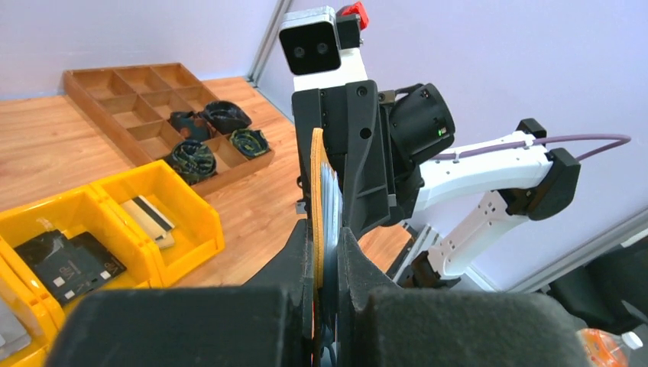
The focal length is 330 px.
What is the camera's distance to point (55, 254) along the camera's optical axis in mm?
438

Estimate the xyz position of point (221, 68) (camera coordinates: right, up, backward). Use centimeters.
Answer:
(-31.6, 34.7, -96.3)

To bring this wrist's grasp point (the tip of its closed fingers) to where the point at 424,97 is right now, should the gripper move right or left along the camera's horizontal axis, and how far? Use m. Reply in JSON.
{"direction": "right", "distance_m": 0.089}

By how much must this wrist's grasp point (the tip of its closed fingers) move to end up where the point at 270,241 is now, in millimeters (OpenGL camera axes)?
(-117, -89, -508)

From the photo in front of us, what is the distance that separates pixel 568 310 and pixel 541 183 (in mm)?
2163

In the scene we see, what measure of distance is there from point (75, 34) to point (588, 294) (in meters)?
2.863

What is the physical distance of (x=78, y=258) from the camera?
450 mm

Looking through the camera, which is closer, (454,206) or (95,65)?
(95,65)

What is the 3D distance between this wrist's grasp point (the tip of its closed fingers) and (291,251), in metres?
0.045

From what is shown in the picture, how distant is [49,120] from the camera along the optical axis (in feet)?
1.928

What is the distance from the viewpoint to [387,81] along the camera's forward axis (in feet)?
2.935

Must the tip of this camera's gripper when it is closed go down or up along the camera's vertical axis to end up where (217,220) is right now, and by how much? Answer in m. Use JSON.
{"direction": "down", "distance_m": 0.037}

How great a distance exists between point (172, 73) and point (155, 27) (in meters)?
0.124

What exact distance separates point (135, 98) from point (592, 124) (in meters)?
0.976

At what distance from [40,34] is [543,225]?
3.667 ft

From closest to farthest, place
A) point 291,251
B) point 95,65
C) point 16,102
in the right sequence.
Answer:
point 291,251, point 16,102, point 95,65

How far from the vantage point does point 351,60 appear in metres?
0.258

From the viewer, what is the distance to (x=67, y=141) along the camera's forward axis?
1.894 ft

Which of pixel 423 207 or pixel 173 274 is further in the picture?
pixel 173 274

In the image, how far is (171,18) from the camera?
72.0cm

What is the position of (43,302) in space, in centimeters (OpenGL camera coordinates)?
(-30.6, -12.3, -34.8)

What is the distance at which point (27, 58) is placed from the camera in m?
0.563

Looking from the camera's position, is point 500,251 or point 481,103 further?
point 500,251

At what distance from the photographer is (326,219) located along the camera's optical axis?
0.119 metres

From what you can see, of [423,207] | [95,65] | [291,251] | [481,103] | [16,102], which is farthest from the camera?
[481,103]

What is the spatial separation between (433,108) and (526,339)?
29.4cm

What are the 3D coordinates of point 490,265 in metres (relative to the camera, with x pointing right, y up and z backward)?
(0.454, -0.222, -0.924)
